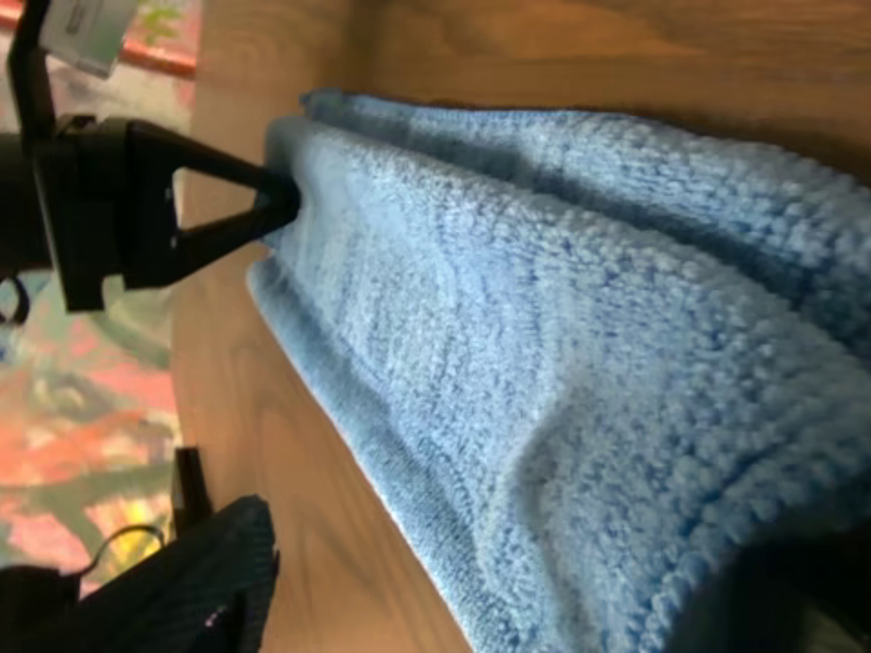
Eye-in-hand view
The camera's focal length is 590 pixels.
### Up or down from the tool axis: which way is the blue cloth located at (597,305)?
up

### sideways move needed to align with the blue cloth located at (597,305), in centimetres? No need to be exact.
right: 2

